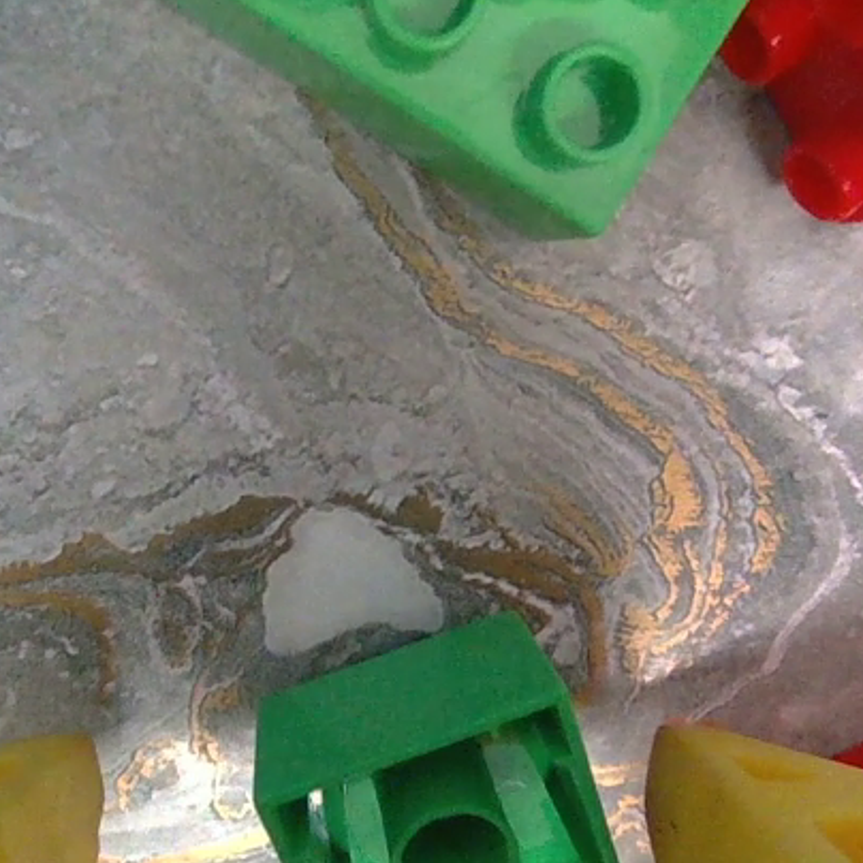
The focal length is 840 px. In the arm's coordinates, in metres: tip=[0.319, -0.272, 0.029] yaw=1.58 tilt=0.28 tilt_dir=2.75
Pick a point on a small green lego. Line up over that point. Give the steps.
Small green lego: at (445, 823)
Going straight down, the gripper lands at: (370, 777)
Error right in the image ≈ 0.007 m
Error up in the image ≈ -0.003 m
Image right, in the arm's axes = (cos(yaw), sin(yaw)) = (cos(1.58), sin(1.58)) = (-0.009, 1.000)
Image up, in the arm's axes = (-sin(yaw), cos(yaw)) = (-1.000, -0.009)
Move = error right · image right + error up · image up = 0.007 · (-0.009, 1.000) + (-0.003) · (-1.000, -0.009) = (0.003, 0.007) m
Goal = tip + move = (0.319, -0.272) + (0.003, 0.007) = (0.322, -0.265) m
Distance to move = √(0.003² + 0.007²) = 0.008 m
Lined up before moving (within 0.02 m)? 0.008 < 0.02, so yes
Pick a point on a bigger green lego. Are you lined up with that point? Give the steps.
Bigger green lego: at (498, 37)
Going straight down, the gripper lands at: (370, 777)
Error right in the image ≈ 0.009 m
Error up in the image ≈ 0.074 m
Image right, in the arm's axes = (cos(yaw), sin(yaw)) = (cos(1.58), sin(1.58)) = (-0.009, 1.000)
Image up, in the arm's axes = (-sin(yaw), cos(yaw)) = (-1.000, -0.009)
Move = error right · image right + error up · image up = 0.009 · (-0.009, 1.000) + 0.074 · (-1.000, -0.009) = (-0.074, 0.008) m
Goal = tip + move = (0.319, -0.272) + (-0.074, 0.008) = (0.245, -0.264) m
Distance to move = √((-0.074)² + 0.008²) = 0.074 m
Lined up (within 0.02 m)? 0.074 ≥ 0.02, so no
